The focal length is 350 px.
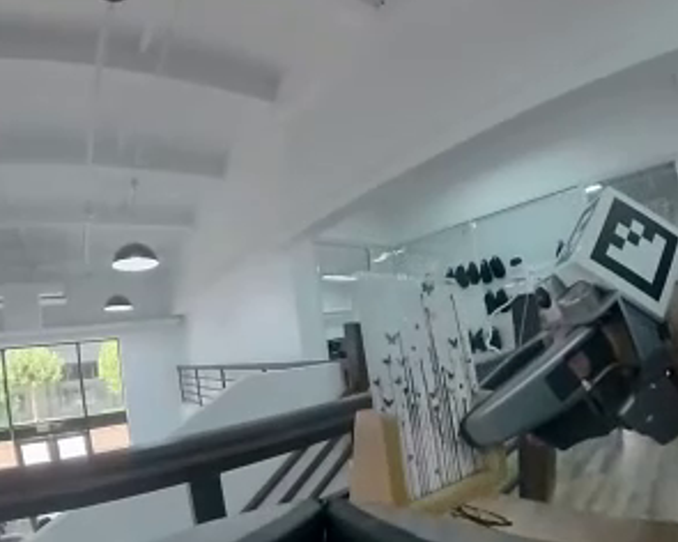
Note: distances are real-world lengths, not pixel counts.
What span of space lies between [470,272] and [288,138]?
8.041 ft

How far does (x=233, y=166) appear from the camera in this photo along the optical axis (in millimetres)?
4247

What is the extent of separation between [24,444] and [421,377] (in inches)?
295.25

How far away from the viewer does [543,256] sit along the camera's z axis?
3314 mm

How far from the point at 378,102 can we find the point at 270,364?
2.963 meters

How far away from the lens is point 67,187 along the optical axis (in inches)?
151.24

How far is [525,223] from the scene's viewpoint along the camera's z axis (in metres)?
3.473

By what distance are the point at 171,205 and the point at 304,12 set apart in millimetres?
3618

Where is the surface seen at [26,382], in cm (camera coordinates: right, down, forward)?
(-547.6, 174.5, 453.0)

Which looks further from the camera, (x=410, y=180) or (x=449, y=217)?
(x=449, y=217)

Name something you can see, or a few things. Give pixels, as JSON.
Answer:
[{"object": "white ribbed ceiling", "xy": [37, 24]}]

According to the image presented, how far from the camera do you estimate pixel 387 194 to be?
2663 mm

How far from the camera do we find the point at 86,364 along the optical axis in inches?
202.03

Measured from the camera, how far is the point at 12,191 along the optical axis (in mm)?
3460

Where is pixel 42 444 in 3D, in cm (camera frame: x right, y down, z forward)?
(-530.3, 289.9, 443.9)

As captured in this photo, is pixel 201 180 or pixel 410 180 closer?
pixel 410 180

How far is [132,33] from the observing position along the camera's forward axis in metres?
2.407

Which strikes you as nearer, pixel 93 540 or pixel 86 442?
pixel 93 540
